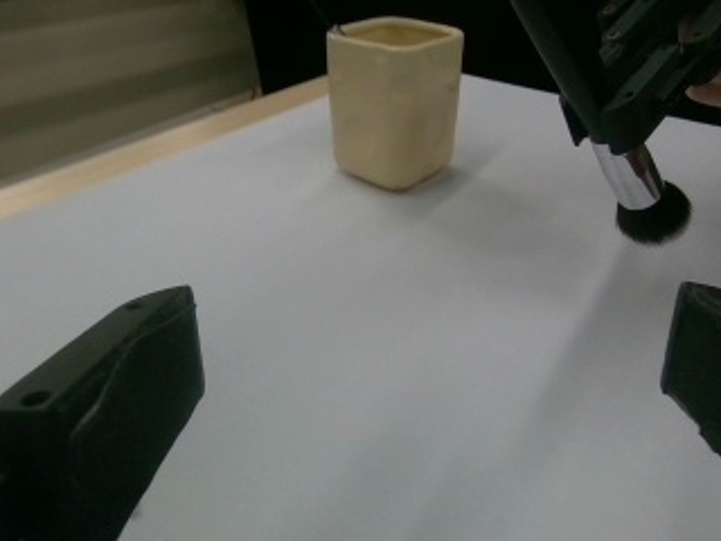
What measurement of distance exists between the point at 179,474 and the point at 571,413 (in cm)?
17.4

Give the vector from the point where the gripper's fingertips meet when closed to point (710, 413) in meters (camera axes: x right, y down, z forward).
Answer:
(0.042, 0.016, -0.036)

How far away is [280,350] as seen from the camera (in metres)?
0.26

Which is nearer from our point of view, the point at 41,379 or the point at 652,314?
the point at 41,379

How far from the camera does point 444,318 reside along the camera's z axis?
0.896ft

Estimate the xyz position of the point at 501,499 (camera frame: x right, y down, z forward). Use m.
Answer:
(0.056, 0.091, 0.191)

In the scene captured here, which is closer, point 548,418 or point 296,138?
point 548,418

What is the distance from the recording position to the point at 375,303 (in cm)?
28.4

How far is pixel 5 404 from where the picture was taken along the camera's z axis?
0.06m

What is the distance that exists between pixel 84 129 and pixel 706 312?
5.355 feet

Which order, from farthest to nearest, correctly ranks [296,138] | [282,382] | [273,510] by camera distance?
1. [296,138]
2. [282,382]
3. [273,510]

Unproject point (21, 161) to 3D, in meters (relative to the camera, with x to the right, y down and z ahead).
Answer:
(-0.898, -0.290, 1.333)

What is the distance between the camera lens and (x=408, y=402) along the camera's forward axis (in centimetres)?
22.9

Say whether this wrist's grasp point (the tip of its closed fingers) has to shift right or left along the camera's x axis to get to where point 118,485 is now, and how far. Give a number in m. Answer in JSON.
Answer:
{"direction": "left", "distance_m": 0.048}

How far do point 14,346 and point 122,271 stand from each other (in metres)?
0.07

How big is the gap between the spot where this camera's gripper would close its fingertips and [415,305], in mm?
171

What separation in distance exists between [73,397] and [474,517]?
0.550 feet

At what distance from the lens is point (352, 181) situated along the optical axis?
1.316ft

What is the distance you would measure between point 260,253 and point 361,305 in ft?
0.28

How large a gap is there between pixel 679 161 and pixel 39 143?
149.3 centimetres

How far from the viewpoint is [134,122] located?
4.966ft

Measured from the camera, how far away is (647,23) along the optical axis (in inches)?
8.31

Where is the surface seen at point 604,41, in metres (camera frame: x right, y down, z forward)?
(0.110, -0.103, 0.213)

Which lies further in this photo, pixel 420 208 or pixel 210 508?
pixel 420 208

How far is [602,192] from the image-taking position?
0.38 m

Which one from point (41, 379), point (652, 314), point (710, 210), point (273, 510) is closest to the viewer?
point (41, 379)

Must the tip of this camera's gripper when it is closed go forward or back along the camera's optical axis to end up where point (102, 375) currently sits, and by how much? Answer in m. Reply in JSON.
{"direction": "back", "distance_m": 0.046}
